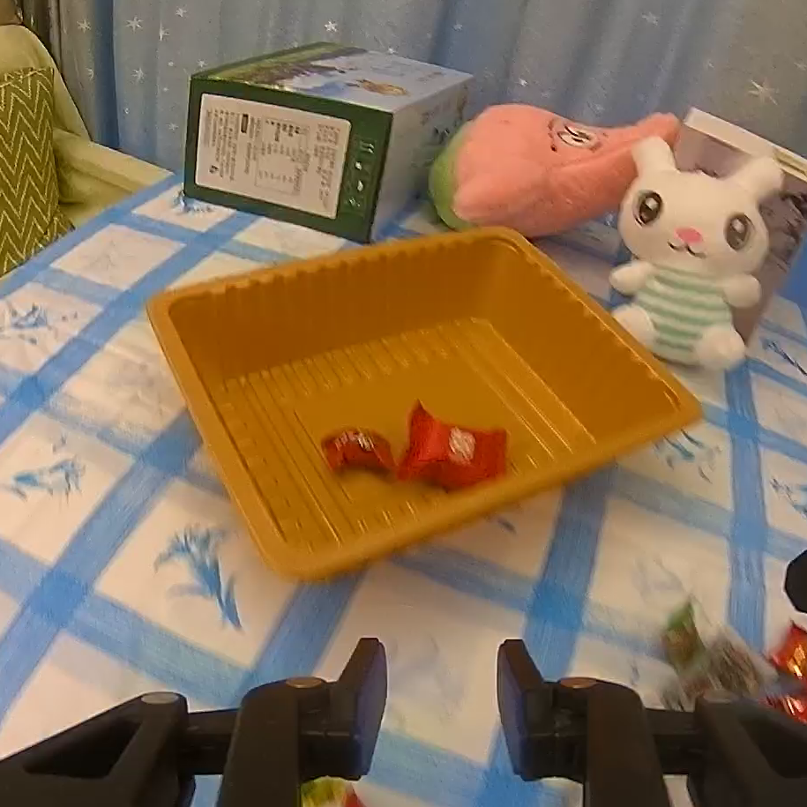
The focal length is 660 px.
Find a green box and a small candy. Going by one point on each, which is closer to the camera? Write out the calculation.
Green box: pixel (327, 136), depth ≈ 49.2 cm
Small candy: pixel (444, 455), depth ≈ 36.2 cm
Compare the depths: 36.2 < 49.2
Closer: small candy
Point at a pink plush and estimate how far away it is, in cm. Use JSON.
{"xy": [523, 168], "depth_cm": 53.0}
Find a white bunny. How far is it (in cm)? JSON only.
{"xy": [694, 232], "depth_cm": 45.4}
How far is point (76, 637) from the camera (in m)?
0.28
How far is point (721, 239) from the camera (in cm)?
44.8
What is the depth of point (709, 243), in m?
0.45
